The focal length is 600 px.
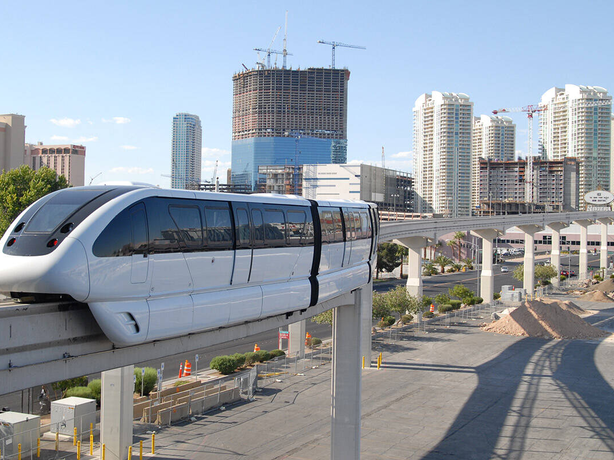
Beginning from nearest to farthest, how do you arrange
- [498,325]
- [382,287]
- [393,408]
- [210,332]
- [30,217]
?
[30,217]
[210,332]
[393,408]
[498,325]
[382,287]

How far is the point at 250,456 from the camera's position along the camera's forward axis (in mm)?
21081

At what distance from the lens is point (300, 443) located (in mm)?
22857

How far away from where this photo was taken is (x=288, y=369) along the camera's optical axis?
35.4 meters

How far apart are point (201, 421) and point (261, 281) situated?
13.9 m

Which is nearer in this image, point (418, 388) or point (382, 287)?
point (418, 388)

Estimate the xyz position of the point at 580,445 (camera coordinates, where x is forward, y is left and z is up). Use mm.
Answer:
(23523, -10745, -8480)

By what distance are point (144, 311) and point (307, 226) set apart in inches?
284

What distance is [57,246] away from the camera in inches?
358

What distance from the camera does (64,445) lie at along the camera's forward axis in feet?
71.4

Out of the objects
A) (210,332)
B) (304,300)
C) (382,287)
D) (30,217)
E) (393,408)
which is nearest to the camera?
(30,217)

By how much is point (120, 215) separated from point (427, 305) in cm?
4792

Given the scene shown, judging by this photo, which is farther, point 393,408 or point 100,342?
point 393,408

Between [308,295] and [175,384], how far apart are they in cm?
1567

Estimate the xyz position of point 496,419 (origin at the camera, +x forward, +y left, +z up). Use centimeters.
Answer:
(2660, -841, -843)

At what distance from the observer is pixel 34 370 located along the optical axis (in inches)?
351

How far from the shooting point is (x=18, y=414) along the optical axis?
67.3 feet

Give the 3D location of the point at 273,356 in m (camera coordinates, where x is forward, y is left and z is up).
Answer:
(37.75, 2.16, -8.02)

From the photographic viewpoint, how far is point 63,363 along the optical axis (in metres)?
9.29

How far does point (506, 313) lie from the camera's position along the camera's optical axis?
5403 centimetres

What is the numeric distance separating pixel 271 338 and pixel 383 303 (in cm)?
904

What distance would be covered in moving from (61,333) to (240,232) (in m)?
4.81
